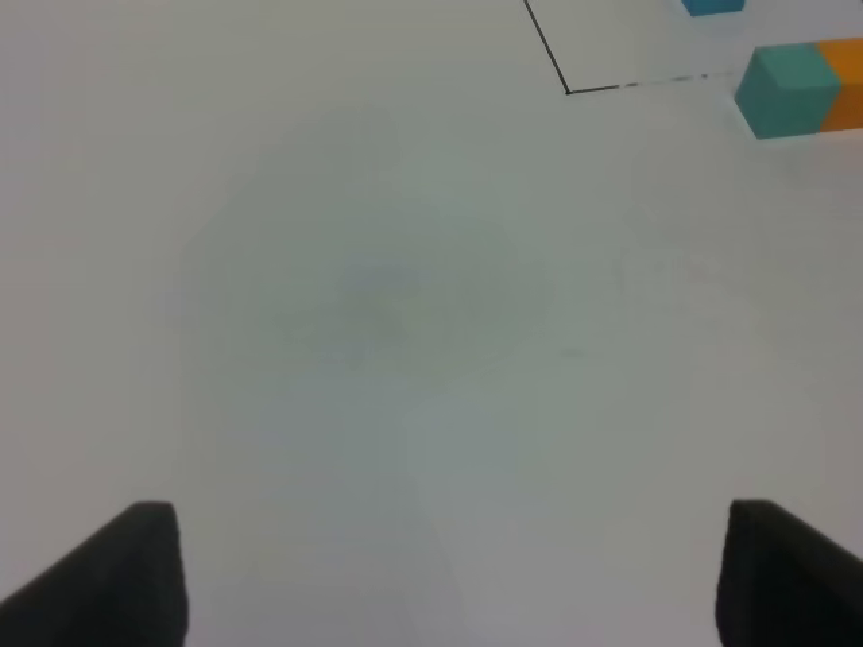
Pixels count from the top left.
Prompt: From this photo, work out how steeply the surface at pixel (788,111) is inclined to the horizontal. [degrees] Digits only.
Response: 88

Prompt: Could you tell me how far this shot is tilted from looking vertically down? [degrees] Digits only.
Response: 36

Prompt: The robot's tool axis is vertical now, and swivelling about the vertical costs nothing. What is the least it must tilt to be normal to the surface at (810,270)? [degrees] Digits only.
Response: 0

